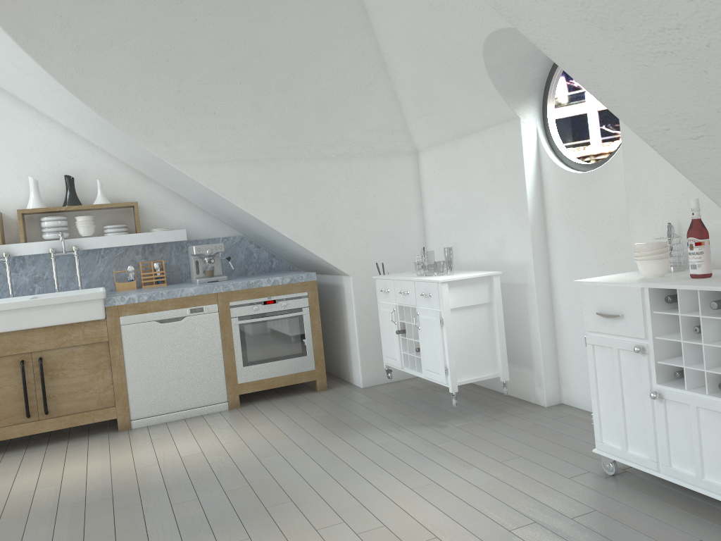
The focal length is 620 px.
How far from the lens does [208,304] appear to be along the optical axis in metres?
4.72

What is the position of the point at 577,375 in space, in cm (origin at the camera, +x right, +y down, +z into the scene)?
(137, 78, 393)

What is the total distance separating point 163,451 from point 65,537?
111 centimetres

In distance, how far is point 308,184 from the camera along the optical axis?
488 centimetres

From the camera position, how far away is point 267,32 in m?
3.91

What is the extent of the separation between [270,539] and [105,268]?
3.40 meters

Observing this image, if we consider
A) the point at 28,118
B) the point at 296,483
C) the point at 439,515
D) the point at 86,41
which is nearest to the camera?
the point at 439,515

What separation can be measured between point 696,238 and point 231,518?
7.73 feet

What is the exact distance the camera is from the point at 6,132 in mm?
5046

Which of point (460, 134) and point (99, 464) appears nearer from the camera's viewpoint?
point (99, 464)

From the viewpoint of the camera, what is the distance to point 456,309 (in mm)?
3923

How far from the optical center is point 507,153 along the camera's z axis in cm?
415

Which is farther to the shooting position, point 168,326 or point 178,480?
point 168,326

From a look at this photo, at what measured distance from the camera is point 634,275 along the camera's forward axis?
9.65 feet

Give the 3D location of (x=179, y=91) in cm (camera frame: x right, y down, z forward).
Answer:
(-121, -106, 415)

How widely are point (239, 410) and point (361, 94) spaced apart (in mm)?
2531

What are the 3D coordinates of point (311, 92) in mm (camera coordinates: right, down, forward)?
(-347, -1127, 4423)

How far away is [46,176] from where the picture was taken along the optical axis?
5.15 meters

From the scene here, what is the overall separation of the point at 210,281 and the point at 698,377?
368 centimetres

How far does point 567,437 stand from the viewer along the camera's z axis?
3459mm

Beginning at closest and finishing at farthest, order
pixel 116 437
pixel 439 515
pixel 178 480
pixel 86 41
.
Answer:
pixel 439 515 < pixel 178 480 < pixel 86 41 < pixel 116 437

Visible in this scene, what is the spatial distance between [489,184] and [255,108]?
173cm

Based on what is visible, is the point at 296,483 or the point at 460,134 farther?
the point at 460,134
